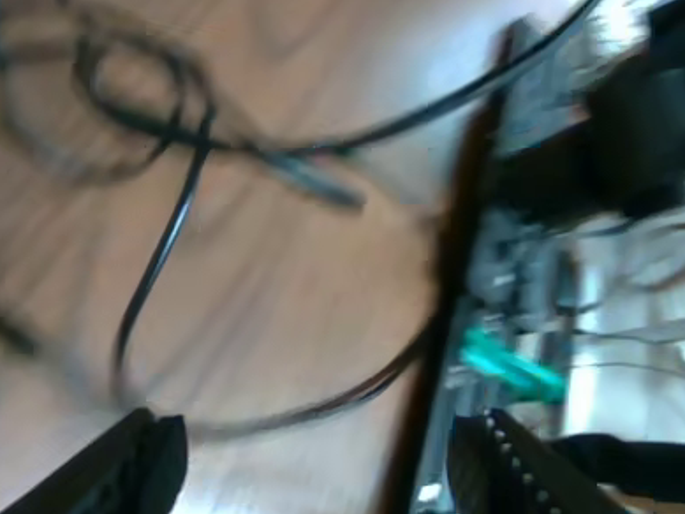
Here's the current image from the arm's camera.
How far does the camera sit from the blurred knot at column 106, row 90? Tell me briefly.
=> The z-distance from the camera to the blurred knot at column 106, row 90 is 11.1 in.
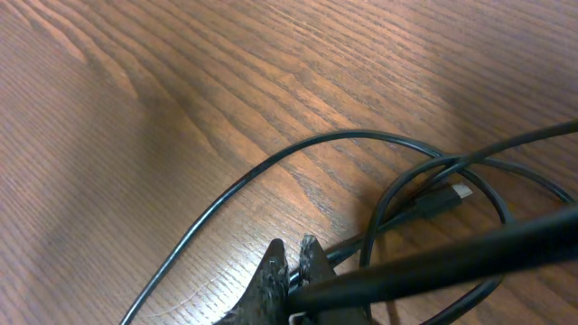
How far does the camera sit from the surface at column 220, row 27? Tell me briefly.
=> The z-distance from the camera to the surface at column 220, row 27 is 8.3 in.
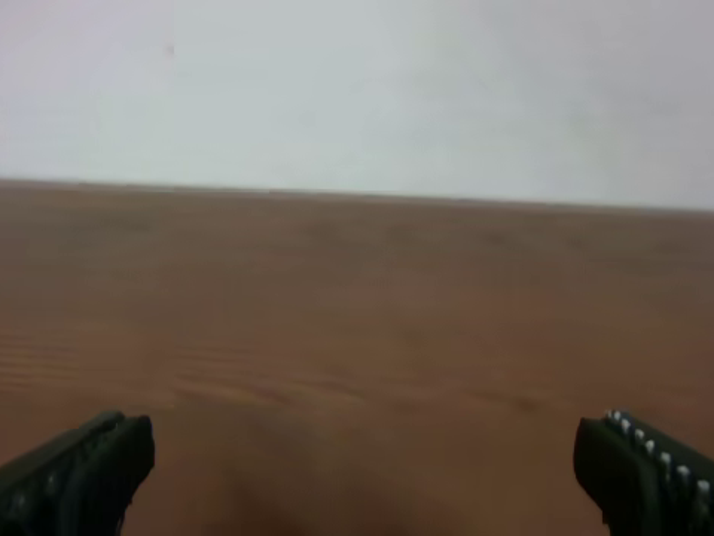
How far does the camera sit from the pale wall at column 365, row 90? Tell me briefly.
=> The z-distance from the camera to the pale wall at column 365, row 90 is 22.1 in.
